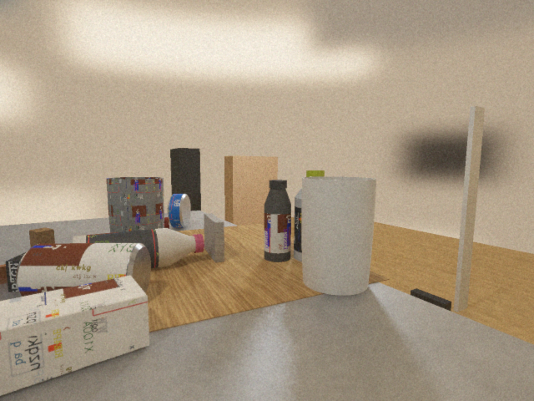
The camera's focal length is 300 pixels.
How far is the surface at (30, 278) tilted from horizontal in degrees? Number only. 81
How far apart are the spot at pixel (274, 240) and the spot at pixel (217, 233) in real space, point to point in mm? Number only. 93
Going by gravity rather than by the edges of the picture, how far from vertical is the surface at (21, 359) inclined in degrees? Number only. 0
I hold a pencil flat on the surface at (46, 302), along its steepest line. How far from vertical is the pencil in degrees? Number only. 90
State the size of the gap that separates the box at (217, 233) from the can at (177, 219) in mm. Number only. 178
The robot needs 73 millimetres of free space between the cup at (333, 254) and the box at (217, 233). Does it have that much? Yes.
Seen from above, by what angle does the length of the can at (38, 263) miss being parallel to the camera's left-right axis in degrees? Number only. 2
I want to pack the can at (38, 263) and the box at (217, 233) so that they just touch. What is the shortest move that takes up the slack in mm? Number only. 120
